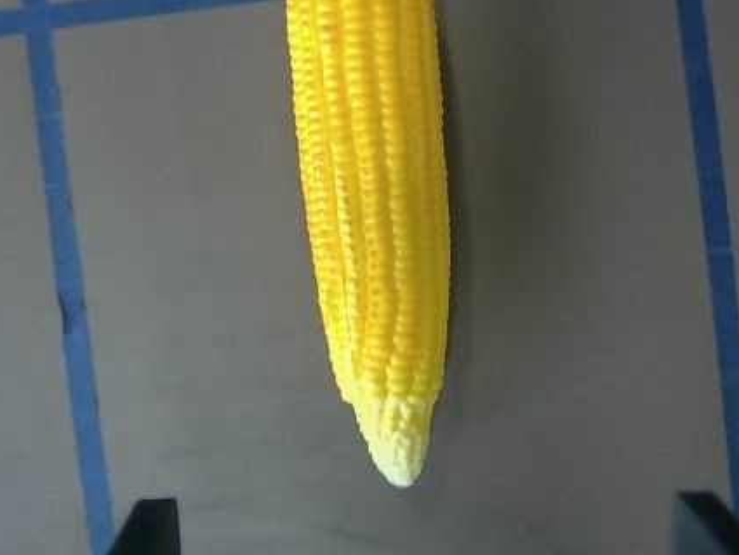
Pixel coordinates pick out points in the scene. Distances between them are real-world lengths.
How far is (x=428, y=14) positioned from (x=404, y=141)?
43 millimetres

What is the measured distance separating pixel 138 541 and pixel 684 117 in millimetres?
243

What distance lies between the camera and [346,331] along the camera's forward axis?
265mm

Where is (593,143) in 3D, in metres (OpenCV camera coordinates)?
(0.082, -0.049, 0.294)

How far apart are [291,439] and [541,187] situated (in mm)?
132

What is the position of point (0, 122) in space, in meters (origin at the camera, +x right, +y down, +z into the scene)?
(-0.137, -0.057, 0.293)

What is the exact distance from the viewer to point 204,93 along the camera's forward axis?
293mm

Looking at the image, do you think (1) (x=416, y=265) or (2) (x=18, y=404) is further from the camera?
(2) (x=18, y=404)

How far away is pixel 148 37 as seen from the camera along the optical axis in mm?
290

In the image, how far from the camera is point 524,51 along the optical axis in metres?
0.29

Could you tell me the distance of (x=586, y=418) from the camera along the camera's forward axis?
30.4cm

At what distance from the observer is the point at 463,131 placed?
0.29m

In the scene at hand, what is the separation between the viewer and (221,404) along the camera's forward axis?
11.96 inches

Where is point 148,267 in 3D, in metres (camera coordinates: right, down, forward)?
(-0.082, -0.004, 0.299)

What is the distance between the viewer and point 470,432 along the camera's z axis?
305 millimetres

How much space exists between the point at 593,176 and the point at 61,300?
0.20 metres

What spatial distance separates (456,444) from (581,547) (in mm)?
60

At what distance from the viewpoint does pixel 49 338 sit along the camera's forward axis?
301 millimetres

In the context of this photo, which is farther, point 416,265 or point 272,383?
point 272,383

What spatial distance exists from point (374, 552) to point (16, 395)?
0.15 meters

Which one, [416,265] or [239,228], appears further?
[239,228]
